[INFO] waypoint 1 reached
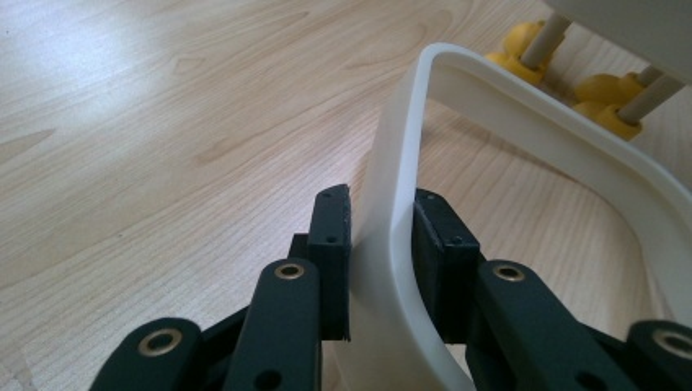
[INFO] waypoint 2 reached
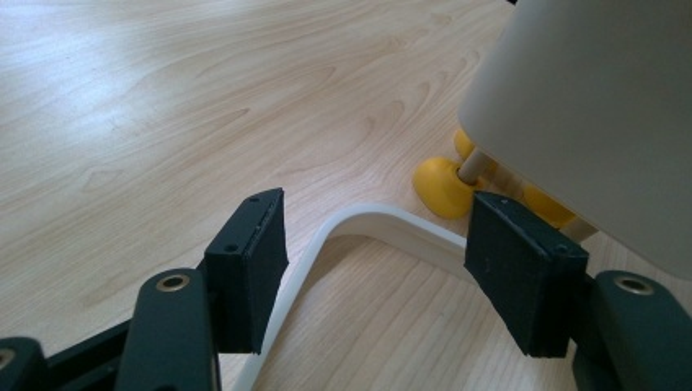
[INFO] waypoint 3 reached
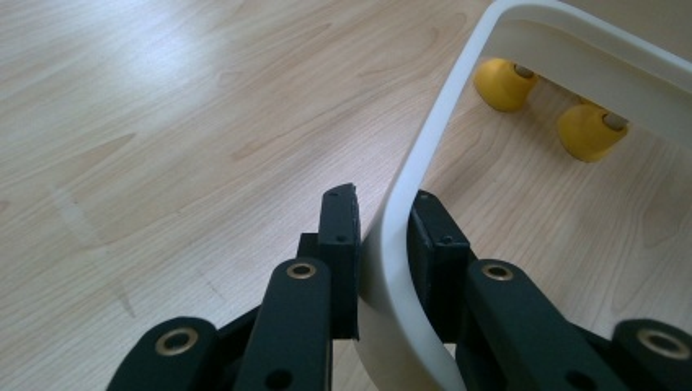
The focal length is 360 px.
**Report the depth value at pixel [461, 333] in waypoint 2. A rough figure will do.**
8 in

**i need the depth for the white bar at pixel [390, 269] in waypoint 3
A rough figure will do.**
3 in

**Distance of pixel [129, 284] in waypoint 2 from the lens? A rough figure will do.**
6 in

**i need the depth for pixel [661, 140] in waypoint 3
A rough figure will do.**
11 in

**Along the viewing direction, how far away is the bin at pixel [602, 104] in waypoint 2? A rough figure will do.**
5 in

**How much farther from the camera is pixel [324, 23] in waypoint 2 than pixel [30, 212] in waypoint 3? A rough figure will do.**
7 in

